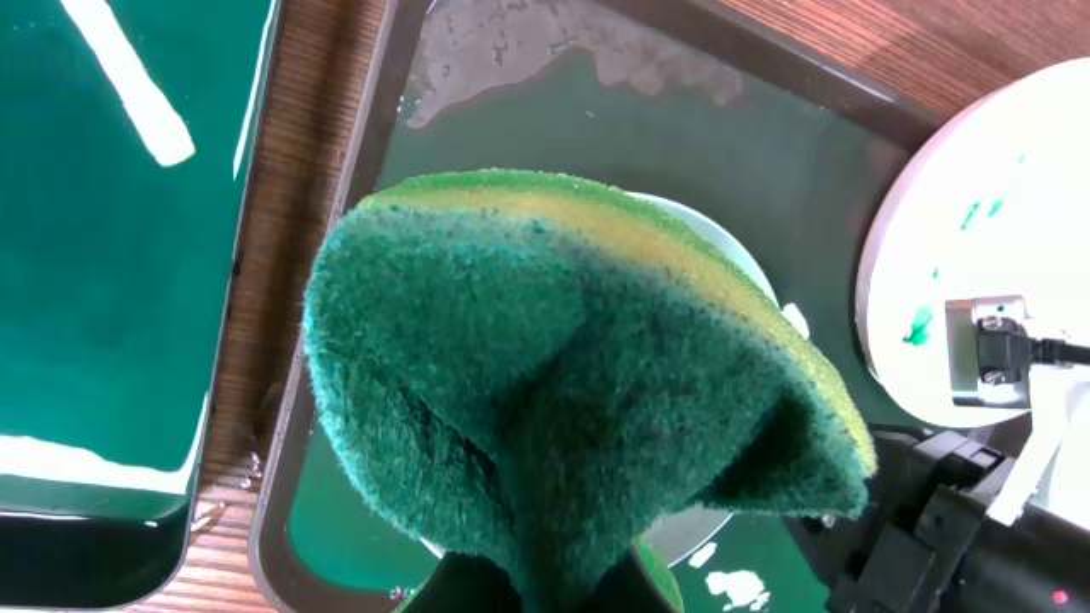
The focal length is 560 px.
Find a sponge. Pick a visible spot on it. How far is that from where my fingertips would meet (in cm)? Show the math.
Where the fingertips would meet: at (540, 504), depth ≈ 9.5 cm
Sponge: at (562, 392), depth ≈ 7.0 cm
Ahead = object depth − fingertip depth = 7.0 − 9.5 = -2.5 cm
Right of the fingertips ≈ 0.3 cm
Down from the fingertips ≈ -2.3 cm
Total distance = √(ahead² + right² + down²) = √((-2.5)² + 0.3² + (-2.3)²) = 3.4 cm
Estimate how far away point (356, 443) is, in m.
0.076
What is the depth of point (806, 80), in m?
0.243
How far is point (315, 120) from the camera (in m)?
0.204
